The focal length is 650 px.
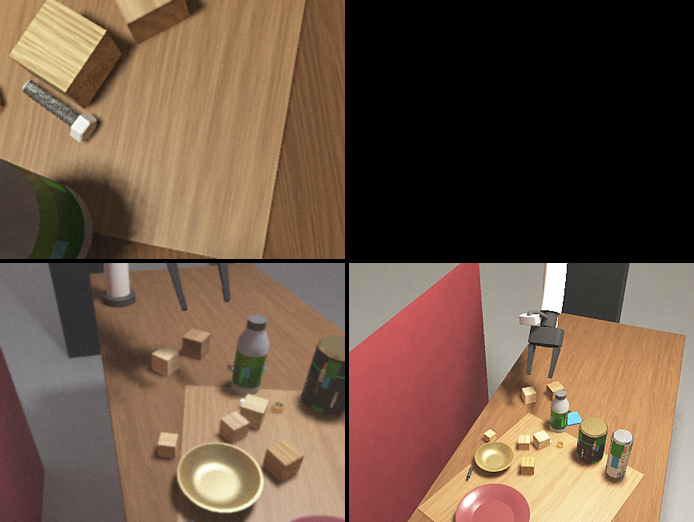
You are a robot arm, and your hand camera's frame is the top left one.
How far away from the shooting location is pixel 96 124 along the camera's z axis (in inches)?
12.85

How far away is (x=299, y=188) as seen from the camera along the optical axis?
0.309 metres

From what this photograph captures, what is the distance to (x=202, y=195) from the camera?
0.312 meters

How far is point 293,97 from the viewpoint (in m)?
0.318
